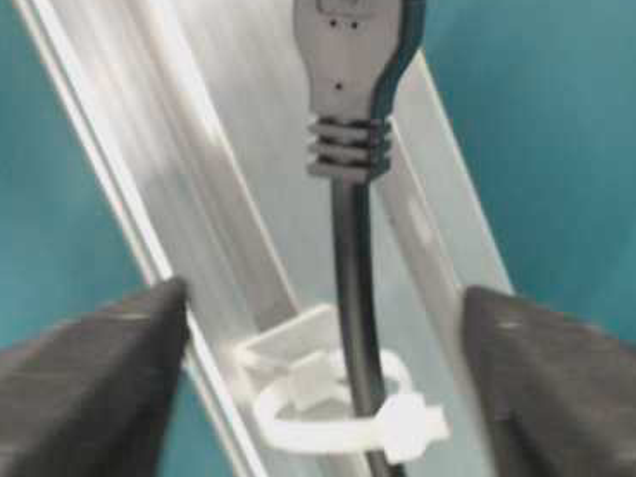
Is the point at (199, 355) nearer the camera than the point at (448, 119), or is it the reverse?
the point at (199, 355)
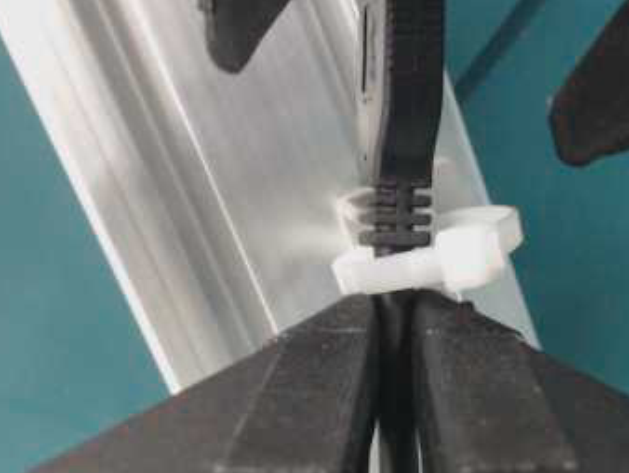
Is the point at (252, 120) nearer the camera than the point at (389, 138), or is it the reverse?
the point at (389, 138)
